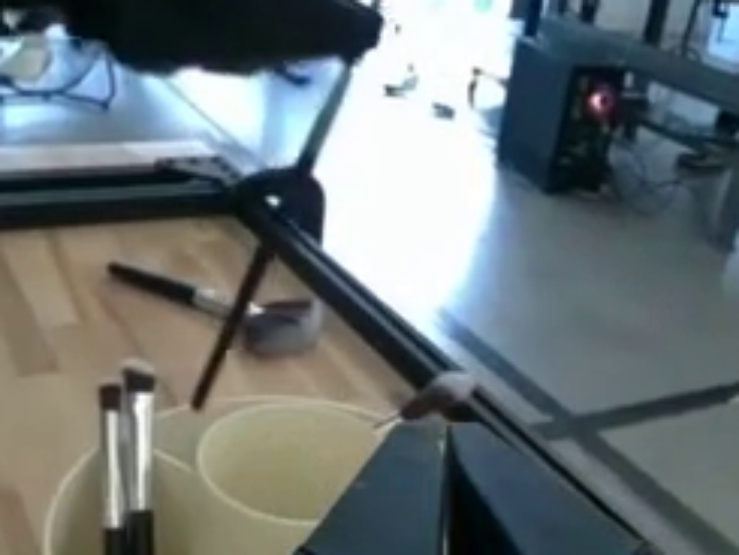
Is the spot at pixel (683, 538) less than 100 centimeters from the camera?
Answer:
no
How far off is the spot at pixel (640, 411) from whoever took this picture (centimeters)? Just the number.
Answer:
228.0
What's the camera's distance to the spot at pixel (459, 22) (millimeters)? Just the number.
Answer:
4967
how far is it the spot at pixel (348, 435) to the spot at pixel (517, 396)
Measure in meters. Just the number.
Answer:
1.986
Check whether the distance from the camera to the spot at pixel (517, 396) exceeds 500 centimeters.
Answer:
no
